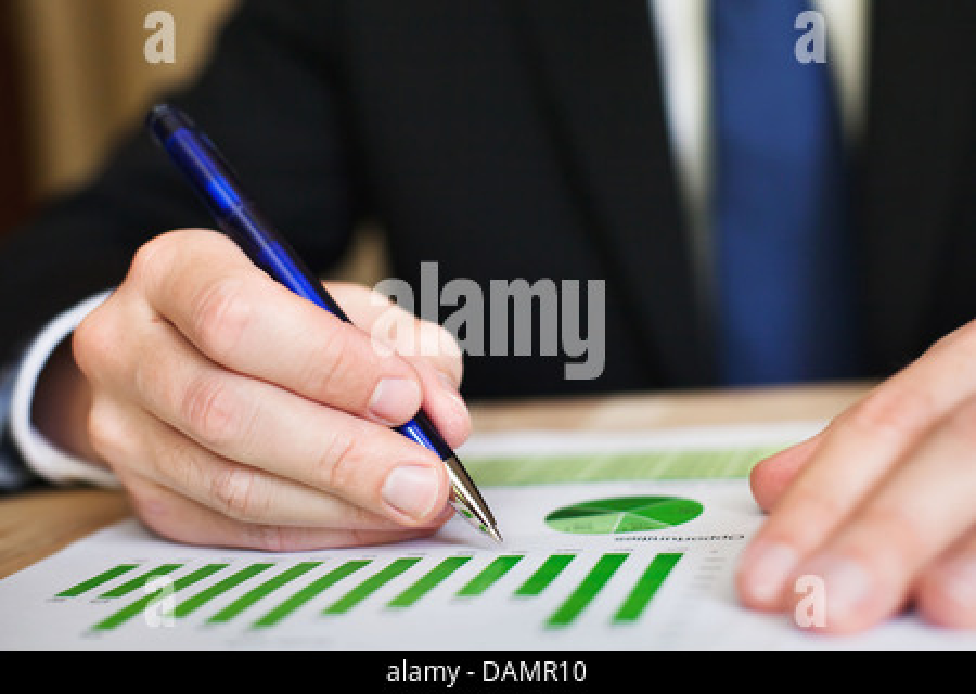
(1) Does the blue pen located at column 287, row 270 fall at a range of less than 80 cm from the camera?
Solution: Yep
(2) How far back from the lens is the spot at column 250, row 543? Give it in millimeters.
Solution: 353 mm
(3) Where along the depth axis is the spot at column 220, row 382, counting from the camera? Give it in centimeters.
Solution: 34.0 cm
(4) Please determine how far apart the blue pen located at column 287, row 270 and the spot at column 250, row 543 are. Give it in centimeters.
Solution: 6.3 cm
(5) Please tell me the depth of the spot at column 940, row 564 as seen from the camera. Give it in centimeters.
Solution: 28.0 cm
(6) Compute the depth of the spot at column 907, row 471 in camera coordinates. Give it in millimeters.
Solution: 291 mm
